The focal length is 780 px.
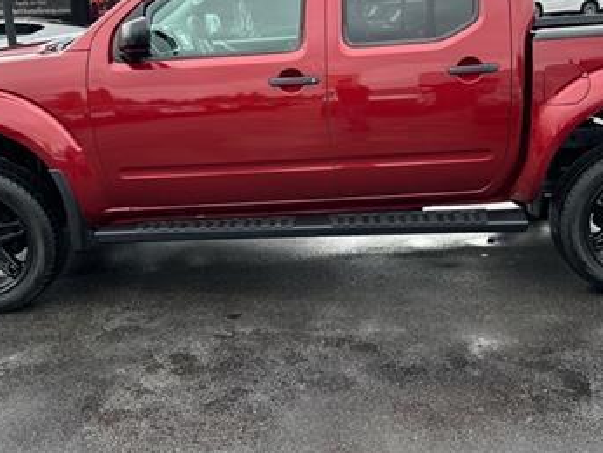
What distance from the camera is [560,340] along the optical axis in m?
3.82

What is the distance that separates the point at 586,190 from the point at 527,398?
1.31 m

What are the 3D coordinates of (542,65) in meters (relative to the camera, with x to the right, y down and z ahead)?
(1.24, -0.83, 3.92)

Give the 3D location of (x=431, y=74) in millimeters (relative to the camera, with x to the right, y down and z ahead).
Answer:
(661, -776, 3916)

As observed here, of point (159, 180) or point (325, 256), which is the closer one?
point (159, 180)

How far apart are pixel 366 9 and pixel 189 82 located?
0.99 m

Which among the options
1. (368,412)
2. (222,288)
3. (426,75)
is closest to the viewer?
(368,412)

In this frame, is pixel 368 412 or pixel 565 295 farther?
pixel 565 295

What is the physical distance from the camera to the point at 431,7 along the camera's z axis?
3990 millimetres

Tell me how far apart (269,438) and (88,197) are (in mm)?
1798

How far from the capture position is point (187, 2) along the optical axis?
13.5 ft

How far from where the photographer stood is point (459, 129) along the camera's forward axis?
13.1ft

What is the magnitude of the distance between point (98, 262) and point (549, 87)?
10.4ft

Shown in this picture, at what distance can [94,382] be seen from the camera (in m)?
3.68

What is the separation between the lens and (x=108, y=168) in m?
4.17

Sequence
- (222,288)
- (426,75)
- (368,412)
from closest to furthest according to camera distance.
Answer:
(368,412) < (426,75) < (222,288)

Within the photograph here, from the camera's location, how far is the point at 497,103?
3.96 meters

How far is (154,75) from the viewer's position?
13.2 feet

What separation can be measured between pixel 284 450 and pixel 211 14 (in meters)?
2.28

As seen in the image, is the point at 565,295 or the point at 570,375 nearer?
the point at 570,375

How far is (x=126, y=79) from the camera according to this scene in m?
4.02

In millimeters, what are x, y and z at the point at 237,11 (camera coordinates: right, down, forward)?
(-335, -1138, 4096)

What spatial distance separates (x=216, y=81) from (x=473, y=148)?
4.53 feet
